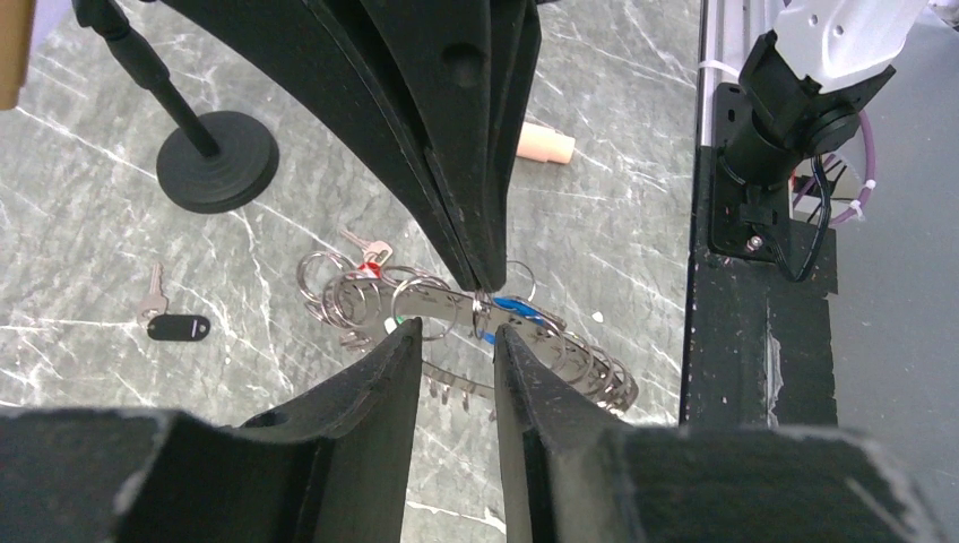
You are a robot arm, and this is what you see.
If I wanted my jaws lined up with the black round-based stand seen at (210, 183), how far would I slide sideways (cm)? Reply in plain English.
Answer:
Maybe 24.0 centimeters left.
If I wanted my jaws lined up with the black-tagged key, how far would I slide sideways (cm)? Reply in plain English.
Answer:
Maybe 24.9 centimeters left.
How far in front of the end effector tip, along its axis, is the black-tagged key (cm)? Reply in plain English.
Answer:
That'd be 13.5 centimeters.
depth from camera for the black round-based stand
Measure in cm. Reply in plain English.
Answer:
That's 44.1 centimeters.
